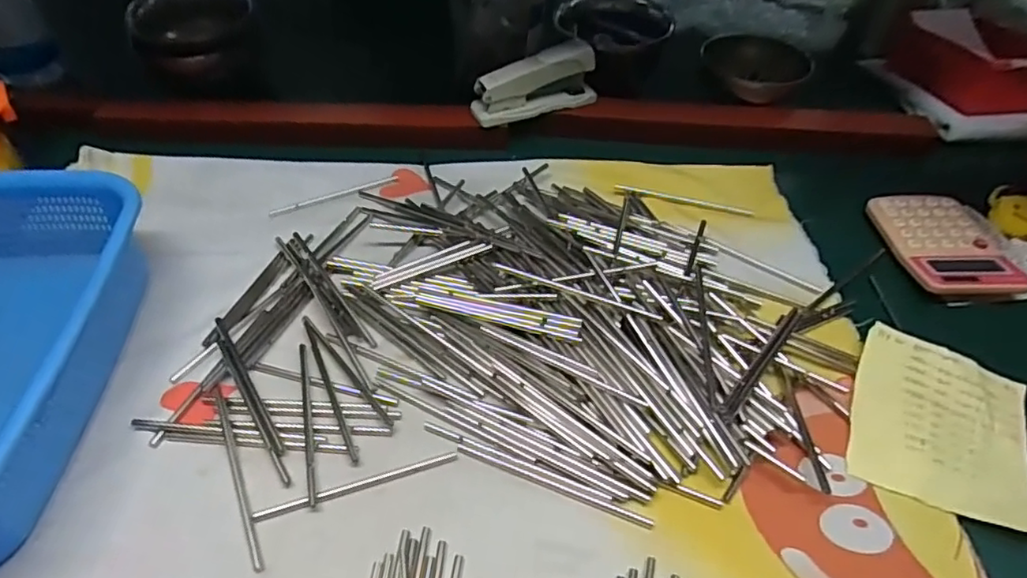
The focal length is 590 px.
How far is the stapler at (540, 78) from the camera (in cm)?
56.6
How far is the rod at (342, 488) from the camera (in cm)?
35.0
